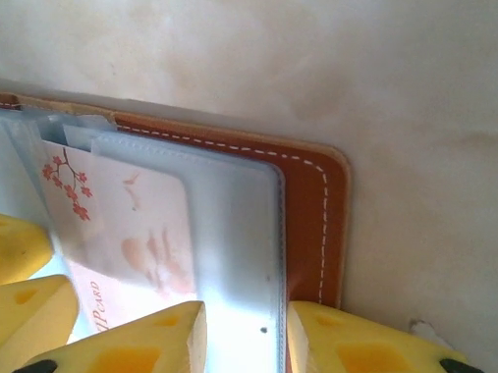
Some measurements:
Q: By how much, and which way, is the wallet off to the side of the gripper?
A: Left: 0.021 meters.
Q: do i go right to grab the card holder near column 312, row 171? Answer yes or no.
A: Yes.
Q: From the camera's perspective on the wrist, up or down to point at the wallet?
A: Up.
Q: I want to point straight at the card holder near column 312, row 171. In my camera view, up or down?
A: Up.
